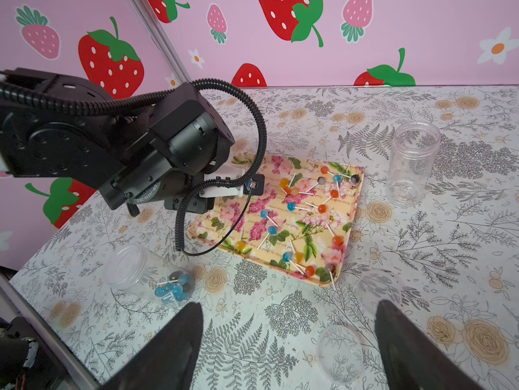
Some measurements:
The side of the gripper that the jar at pixel (415, 147) is on is the right.
In the gripper's forward direction, the gap from the tips to the yellow flowered tray at pixel (302, 229) measures 0.243 meters.
Compared with the fingertips, the grey fern-print table cover at pixel (493, 255) sits off to the side by 0.267 meters to the right.
The up/down move of the end effector in its own frame that lines it up with the jar at pixel (415, 147) is 0.007 meters up.
Laterally, the yellow flowered tray at pixel (302, 229) lies away from the gripper tips by 0.024 meters to the right.
The fingertips would come level with the grey fern-print table cover at pixel (493, 255) after a forward move of 0.159 meters.
